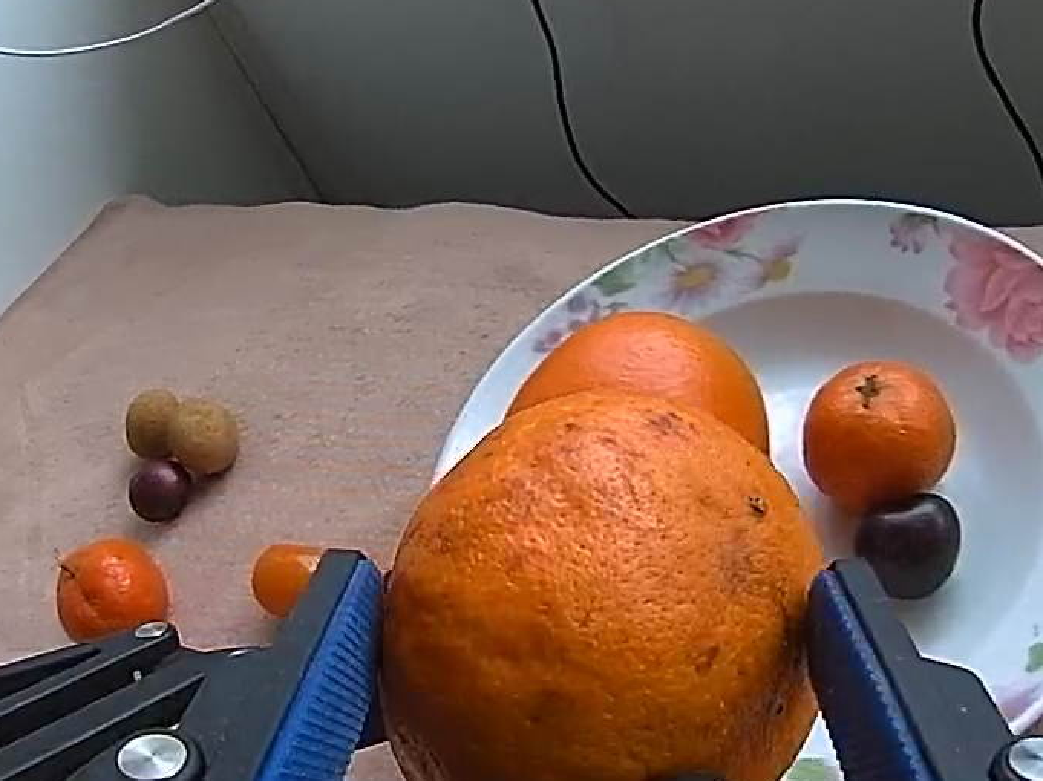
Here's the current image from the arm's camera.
To spot the dark plum at (905, 541) near the end of an edge-to-edge sweep of the photo, should the sweep begin at the left or right edge?
1. left
2. right
1
Which fits the blank to make this false, closer to or farther from: 'the rough orange at (599, 588) is ___ the camera than the smooth orange at (881, 423)'?
1. closer to
2. farther from
2
Judging sizes from this photo as if everything were the same distance away, would you overestimate or underestimate the size of the dark plum at (905, 541) relative to the rough orange at (599, 588)?
1. underestimate
2. overestimate
1
To approach the rough orange at (599, 588) from the side away from the smooth orange at (881, 423), do I come in from the left or right, in the camera view?
1. left
2. right
1
To nest the rough orange at (599, 588) onto the smooth orange at (881, 423), which horizontal direction must the rough orange at (599, 588) move as the camera sees it: left or right?
1. right
2. left
1
If fog creeps into the image from the bottom edge, which of the dark plum at (905, 541) or the smooth orange at (881, 423) is swallowed first?
1. the dark plum
2. the smooth orange
1
